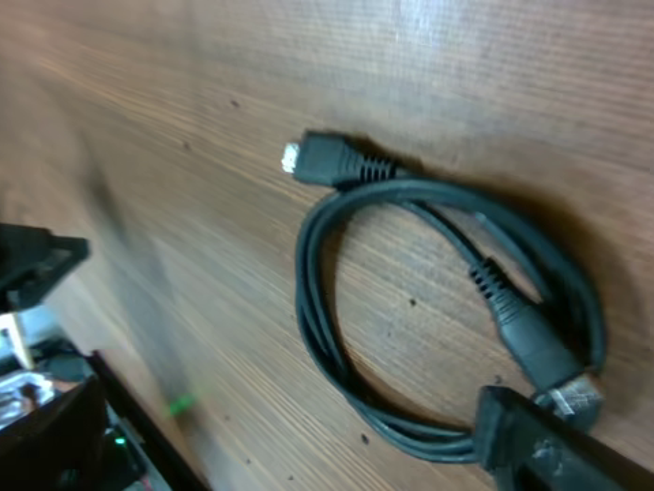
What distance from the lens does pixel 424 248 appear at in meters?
0.16

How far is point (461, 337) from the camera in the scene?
16.6 centimetres

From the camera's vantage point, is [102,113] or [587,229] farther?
[102,113]

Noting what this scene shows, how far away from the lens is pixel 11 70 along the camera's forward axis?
42.3 cm

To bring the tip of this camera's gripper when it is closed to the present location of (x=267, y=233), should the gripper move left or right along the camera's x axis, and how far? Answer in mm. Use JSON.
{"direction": "left", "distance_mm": 24}

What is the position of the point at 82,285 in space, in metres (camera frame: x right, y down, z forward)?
(-0.289, 0.048, 0.502)

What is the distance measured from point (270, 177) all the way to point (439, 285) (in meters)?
0.09

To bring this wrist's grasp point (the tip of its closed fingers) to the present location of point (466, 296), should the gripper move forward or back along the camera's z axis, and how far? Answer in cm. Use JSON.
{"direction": "forward", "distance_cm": 6.4}

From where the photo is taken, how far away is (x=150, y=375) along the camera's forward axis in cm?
43.2

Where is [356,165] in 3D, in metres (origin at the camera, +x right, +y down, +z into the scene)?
(0.010, -0.029, 0.160)

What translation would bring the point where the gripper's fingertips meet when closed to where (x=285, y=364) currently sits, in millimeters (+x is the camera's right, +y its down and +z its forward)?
(-17, 34, 159)

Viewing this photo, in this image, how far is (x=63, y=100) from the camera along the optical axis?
0.35 m

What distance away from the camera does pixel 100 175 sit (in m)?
0.35

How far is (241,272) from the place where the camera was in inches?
9.90

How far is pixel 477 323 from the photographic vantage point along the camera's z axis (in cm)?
16.0

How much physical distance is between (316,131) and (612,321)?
119 mm

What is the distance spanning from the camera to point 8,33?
15.52 inches

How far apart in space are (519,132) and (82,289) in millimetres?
519

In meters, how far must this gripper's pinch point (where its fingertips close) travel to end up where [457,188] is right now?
0.08

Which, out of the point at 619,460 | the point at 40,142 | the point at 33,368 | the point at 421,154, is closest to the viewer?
the point at 619,460

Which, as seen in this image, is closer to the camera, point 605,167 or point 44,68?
point 605,167

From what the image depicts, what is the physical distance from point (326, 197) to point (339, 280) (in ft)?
0.14

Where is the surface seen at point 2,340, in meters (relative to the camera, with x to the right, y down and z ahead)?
(-1.809, 0.528, 2.320)

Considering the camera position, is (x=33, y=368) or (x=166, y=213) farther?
(x=33, y=368)

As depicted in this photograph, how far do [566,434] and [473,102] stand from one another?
0.10 metres

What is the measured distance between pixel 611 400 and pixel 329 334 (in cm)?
11.0

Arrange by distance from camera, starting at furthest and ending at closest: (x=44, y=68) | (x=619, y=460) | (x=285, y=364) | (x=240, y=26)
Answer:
(x=44, y=68)
(x=285, y=364)
(x=240, y=26)
(x=619, y=460)
